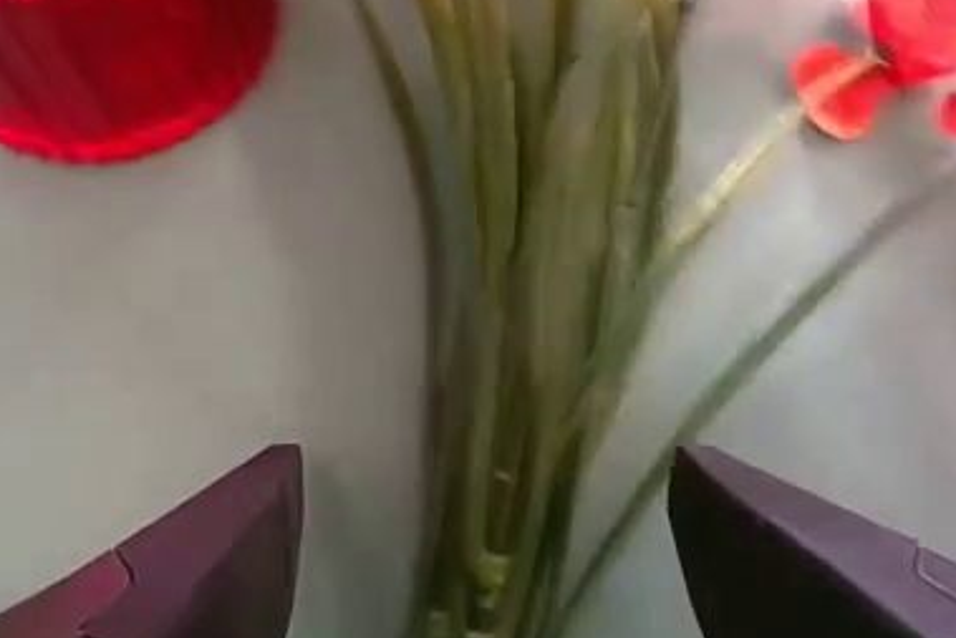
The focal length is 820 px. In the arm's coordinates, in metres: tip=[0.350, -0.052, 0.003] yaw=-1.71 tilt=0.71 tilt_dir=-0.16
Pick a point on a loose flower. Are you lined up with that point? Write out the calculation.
Loose flower: at (508, 382)
Going straight down, the gripper lands at: (507, 493)
Offset right in the picture ≈ 0.000 m
Offset up in the picture ≈ 0.015 m
Picture right, in the arm's axes = (cos(yaw), sin(yaw)) = (cos(-1.71), sin(-1.71)) = (-0.139, -0.990)
Picture up, in the arm's axes = (-sin(yaw), cos(yaw)) = (0.990, -0.139)
Move = offset right * picture right + offset up * picture up = 0.000 * (-0.139, -0.990) + 0.015 * (0.990, -0.139) = (0.015, -0.002) m
Goal = tip + move = (0.350, -0.052) + (0.015, -0.002) = (0.365, -0.054) m
Length of the move = sqrt(0.015^2 + (-0.002)^2) = 0.015 m
Lined up (within 0.02 m)? 0.015 < 0.02, so yes
